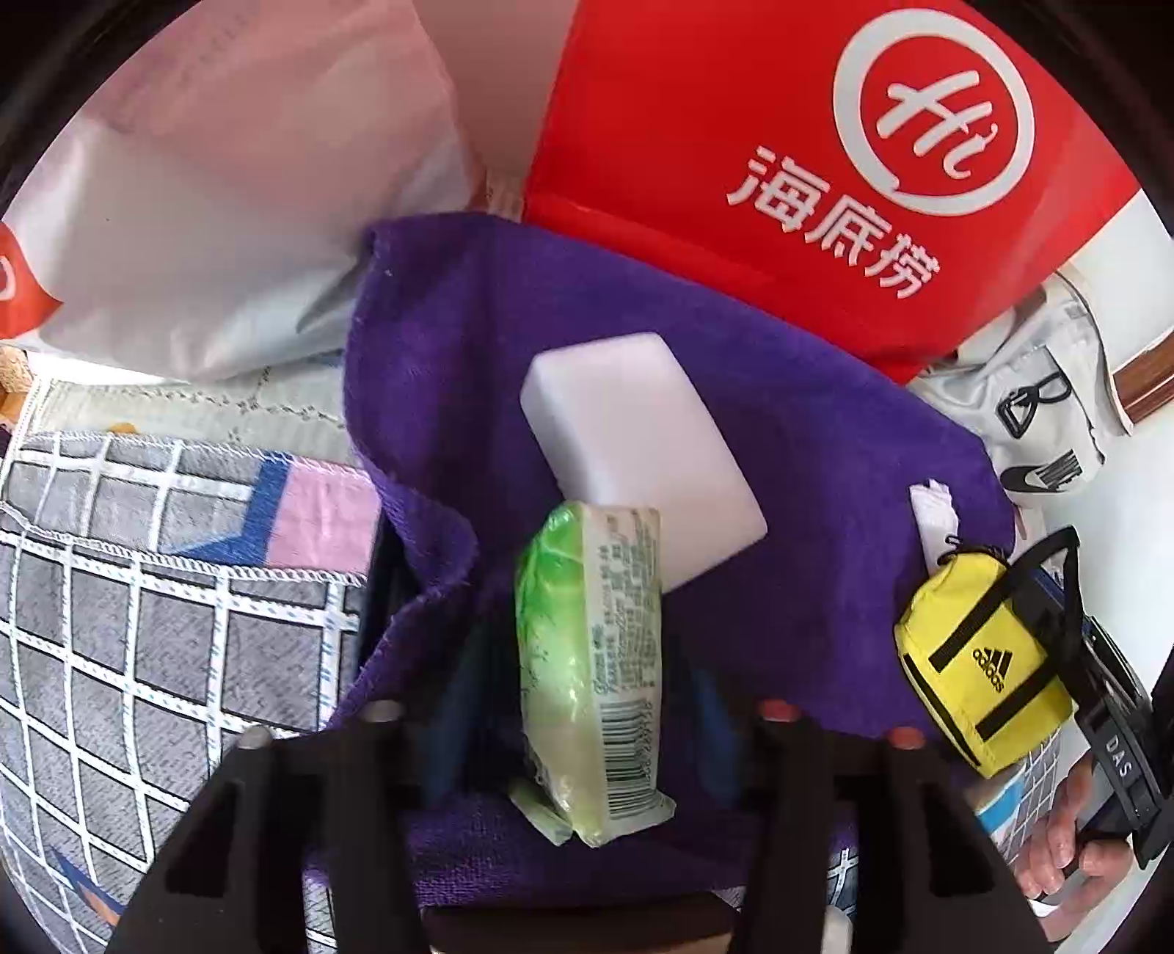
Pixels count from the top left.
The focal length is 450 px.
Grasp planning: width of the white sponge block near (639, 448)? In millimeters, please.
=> 55 mm
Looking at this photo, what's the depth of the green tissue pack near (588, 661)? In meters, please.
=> 0.084 m
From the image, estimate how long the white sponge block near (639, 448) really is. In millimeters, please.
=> 80 mm
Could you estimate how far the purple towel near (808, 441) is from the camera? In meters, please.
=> 0.190 m
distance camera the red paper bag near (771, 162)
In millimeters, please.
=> 104 mm
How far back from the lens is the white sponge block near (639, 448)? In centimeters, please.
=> 13.0 cm
